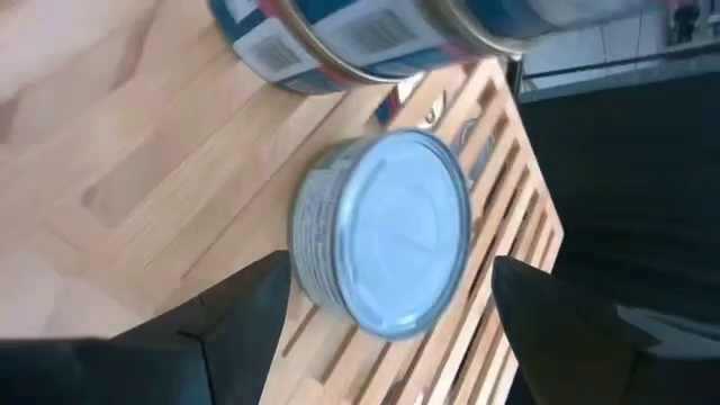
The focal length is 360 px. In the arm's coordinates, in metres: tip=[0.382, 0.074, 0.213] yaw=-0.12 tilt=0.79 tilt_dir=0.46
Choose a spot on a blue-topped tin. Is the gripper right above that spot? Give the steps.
Blue-topped tin: at (387, 230)
Spot straight below the gripper: (347, 257)
Gap right in the image ≈ 0.019 m
Gap up in the image ≈ 0.009 m
Image right, in the arm's axes = (cos(yaw), sin(yaw)) = (cos(-0.12), sin(-0.12)) = (0.993, -0.120)
Image up, in the arm's axes = (-sin(yaw), cos(yaw)) = (0.120, 0.993)
Move = gap right × image right + gap up × image up = 0.019 × (0.993, -0.120) + 0.009 × (0.120, 0.993) = (0.020, 0.007) m
Target = tip + move = (0.382, 0.074) + (0.020, 0.007) = (0.402, 0.081) m
Length of the move = √(0.020² + 0.007²) = 0.021 m
Lined up (within 0.02 m)? 0.021 ≥ 0.02, so no
